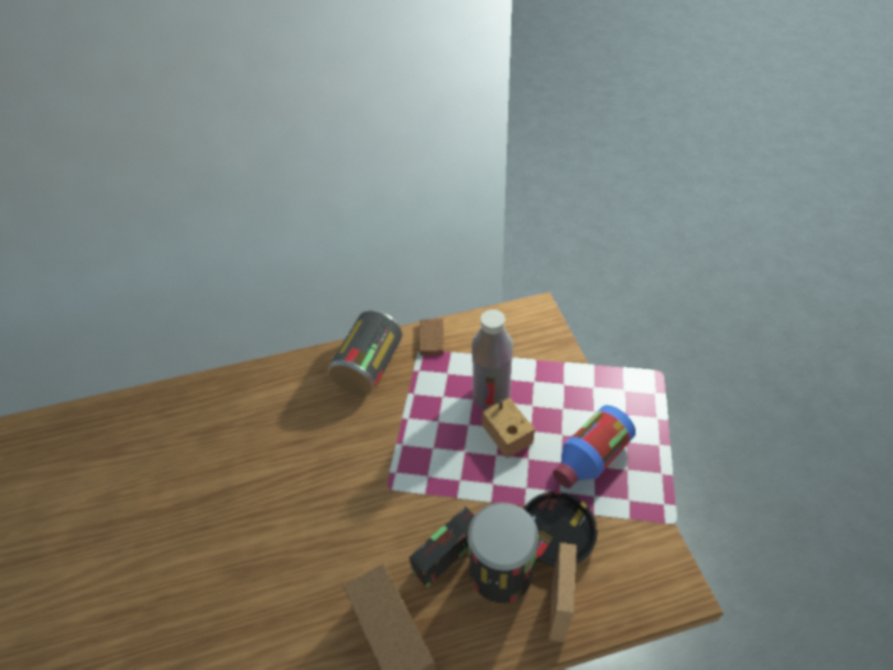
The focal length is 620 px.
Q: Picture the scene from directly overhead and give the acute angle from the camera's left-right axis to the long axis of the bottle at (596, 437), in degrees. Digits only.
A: 45
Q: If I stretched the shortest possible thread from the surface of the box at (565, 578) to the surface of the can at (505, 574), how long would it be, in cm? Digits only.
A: 2
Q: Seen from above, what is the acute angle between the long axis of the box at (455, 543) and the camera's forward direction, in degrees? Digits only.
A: 50
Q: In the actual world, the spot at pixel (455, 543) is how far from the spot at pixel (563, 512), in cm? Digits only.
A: 15
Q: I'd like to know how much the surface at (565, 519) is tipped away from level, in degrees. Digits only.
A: 0
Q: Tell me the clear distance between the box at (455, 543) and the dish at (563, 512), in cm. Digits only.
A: 5
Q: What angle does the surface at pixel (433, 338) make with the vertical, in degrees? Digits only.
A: 90
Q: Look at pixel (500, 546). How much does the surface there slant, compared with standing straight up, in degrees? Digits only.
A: 90
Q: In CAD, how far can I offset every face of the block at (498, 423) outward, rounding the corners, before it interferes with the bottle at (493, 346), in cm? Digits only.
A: 1
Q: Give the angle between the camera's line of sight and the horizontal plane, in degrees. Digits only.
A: 49
